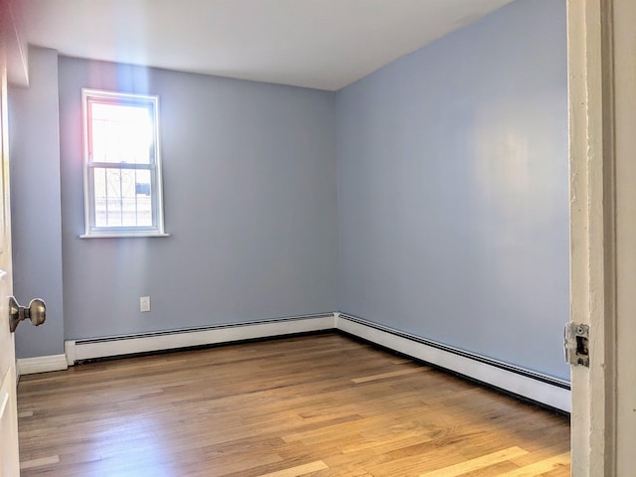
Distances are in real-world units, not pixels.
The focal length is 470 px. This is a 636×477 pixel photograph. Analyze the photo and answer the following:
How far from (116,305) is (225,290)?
0.87m

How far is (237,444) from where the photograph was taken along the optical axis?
7.16 ft

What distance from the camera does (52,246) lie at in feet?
11.0

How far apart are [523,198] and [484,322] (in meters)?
0.81

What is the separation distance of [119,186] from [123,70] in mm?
907

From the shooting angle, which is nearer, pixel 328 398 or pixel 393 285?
pixel 328 398

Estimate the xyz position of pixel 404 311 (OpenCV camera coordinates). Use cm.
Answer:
(67, 57, 367)

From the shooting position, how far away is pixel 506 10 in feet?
9.03

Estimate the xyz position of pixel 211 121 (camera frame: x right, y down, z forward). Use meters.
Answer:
(-0.91, -0.99, 4.02)

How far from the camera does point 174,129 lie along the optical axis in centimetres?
389

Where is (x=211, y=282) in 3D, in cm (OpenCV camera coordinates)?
(-91, 38, 405)

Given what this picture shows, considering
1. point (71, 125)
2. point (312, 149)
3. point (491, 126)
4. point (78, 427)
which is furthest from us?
point (312, 149)

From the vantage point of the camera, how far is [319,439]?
222 centimetres

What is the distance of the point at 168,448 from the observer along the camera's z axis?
7.05 feet

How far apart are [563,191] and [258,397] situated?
2.04m

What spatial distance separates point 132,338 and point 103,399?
1.00m

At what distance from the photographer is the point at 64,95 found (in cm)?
352

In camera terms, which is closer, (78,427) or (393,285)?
(78,427)

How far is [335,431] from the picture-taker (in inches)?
91.0

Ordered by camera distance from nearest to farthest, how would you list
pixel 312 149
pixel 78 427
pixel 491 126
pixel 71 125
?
pixel 78 427
pixel 491 126
pixel 71 125
pixel 312 149

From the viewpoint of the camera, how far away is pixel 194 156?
13.0 ft

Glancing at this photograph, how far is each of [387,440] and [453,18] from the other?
8.12ft

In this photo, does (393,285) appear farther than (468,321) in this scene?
Yes
